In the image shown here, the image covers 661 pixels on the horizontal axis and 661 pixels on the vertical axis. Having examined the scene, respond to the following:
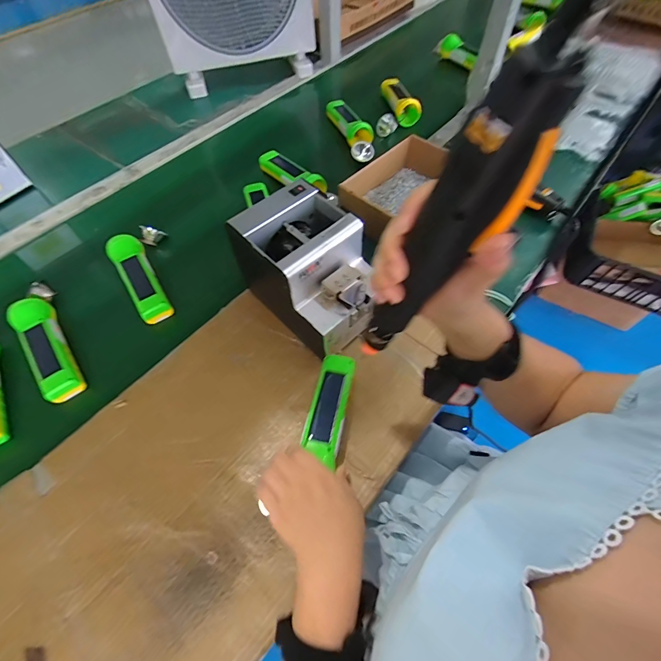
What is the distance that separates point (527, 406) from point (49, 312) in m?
0.650

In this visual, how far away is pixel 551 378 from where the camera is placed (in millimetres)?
344

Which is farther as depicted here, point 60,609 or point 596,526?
point 60,609

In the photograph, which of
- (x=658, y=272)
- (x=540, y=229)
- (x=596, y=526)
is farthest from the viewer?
(x=658, y=272)

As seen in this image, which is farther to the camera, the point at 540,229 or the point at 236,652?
the point at 540,229

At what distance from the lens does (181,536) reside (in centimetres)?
38.5

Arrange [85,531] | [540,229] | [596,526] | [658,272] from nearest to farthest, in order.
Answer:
[596,526] < [85,531] < [540,229] < [658,272]

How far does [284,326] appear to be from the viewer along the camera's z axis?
0.519m

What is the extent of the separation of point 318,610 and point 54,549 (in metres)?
0.310

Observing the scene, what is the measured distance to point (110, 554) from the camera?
0.376m

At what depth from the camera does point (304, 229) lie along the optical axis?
505mm

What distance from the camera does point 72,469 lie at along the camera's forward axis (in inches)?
16.44

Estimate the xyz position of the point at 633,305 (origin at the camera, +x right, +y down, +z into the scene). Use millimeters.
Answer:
(907, -74, 1044)

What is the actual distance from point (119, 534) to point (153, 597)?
7.5cm

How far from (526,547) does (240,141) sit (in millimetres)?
1158

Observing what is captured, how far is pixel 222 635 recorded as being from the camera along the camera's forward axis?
343 millimetres

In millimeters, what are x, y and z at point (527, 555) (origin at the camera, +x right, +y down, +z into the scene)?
(118, 135, 209)

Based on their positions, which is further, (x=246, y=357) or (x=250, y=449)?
(x=246, y=357)

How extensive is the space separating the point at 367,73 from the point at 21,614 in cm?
131.1

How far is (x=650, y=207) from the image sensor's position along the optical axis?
1059 millimetres

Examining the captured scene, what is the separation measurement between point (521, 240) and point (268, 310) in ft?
1.598

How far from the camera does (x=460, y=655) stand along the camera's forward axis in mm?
187

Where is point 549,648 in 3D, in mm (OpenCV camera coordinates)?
(109, 157, 172)
